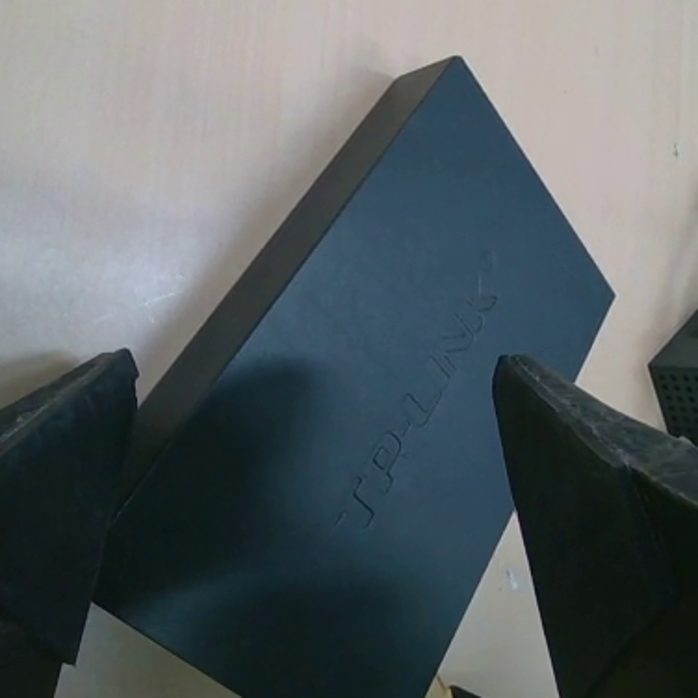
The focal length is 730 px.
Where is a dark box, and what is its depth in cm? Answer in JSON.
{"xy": [305, 539], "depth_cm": 15.4}
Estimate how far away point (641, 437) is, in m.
0.097
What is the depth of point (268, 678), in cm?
14.7
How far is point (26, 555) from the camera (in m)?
0.101
